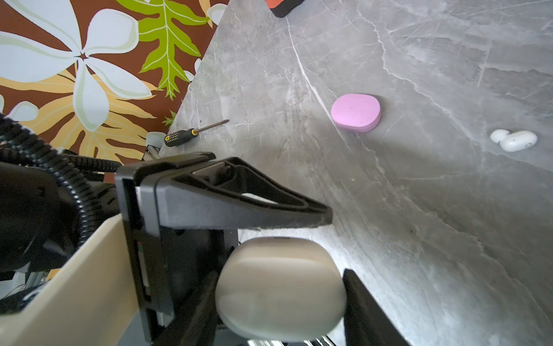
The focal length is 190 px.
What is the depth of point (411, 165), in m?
0.221
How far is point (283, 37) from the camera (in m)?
0.373
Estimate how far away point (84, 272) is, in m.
0.069
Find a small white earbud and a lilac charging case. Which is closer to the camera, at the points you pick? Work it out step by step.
Small white earbud: at (504, 136), depth ≈ 17.9 cm
Lilac charging case: at (356, 108), depth ≈ 24.1 cm
Compare the depths: 17.9 < 24.1
Closer: small white earbud
